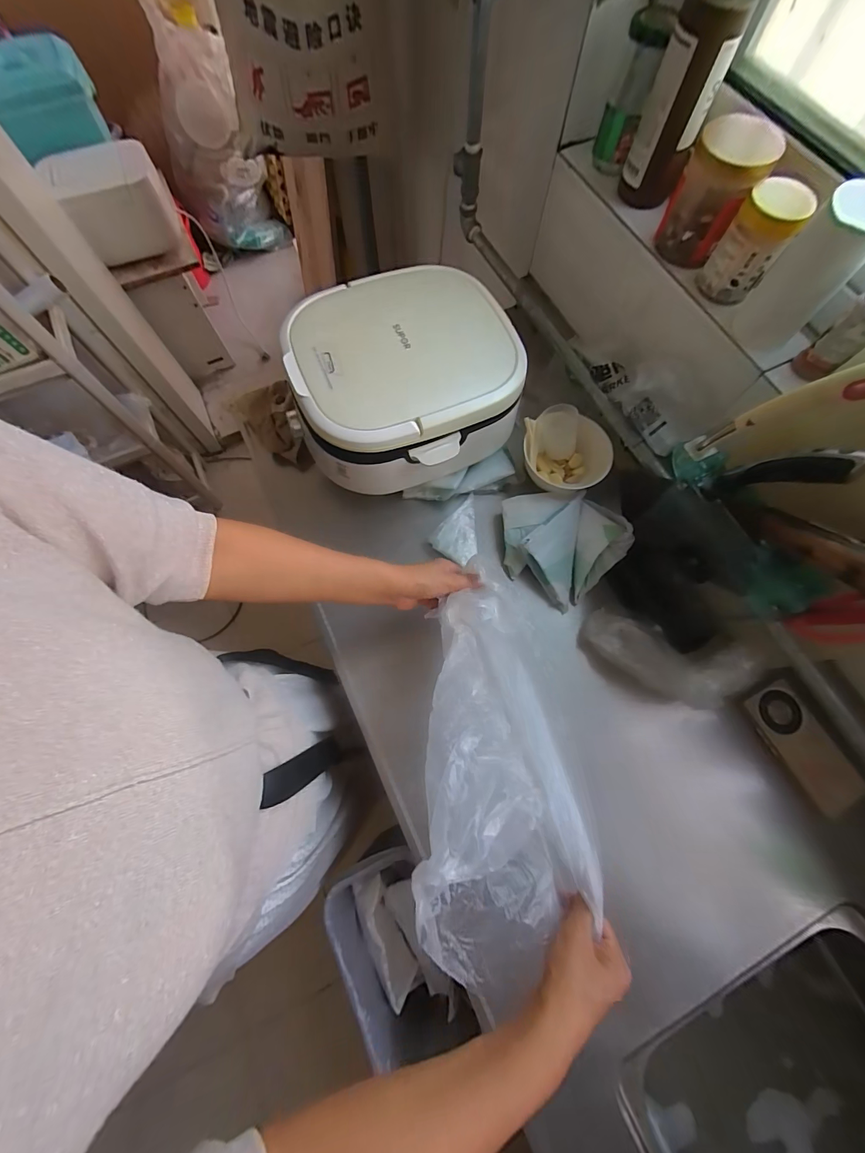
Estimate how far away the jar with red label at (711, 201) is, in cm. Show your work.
Edge pixels: (762, 117), (660, 257)
Physical size ≈ 19.8 cm
Size in pixels = √((762 − 660)² + (257 − 117)²) = 173 px
Focal length ≈ 390 px
Distance from the camera = focal length × physical size ÷ size in pixels = 390 × 19.8 ÷ 173 = 44.6 cm
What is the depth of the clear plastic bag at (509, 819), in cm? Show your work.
Edge pixels: (471, 589), (513, 995)
Physical size ≈ 40.9 cm
Size in pixels = √((513 − 471)² + (995 − 589)²) = 408 px
Distance from the camera = focal length × physical size ÷ size in pixels = 390 × 40.9 ÷ 408 = 39.1 cm
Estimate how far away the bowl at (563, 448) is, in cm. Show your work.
Edge pixels: (523, 448), (613, 449)
Physical size ≈ 14.3 cm
Size in pixels = √((613 − 523)² + (449 − 448)²) = 90 px
Distance from the camera = focal length × physical size ÷ size in pixels = 390 × 14.3 ÷ 90 = 62.0 cm
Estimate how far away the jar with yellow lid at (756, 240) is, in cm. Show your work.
Edge pixels: (799, 180), (706, 299)
Physical size ≈ 16.9 cm
Size in pixels = √((799 − 706)² + (299 − 180)²) = 151 px
Distance from the camera = focal length × physical size ÷ size in pixels = 390 × 16.9 ÷ 151 = 43.6 cm
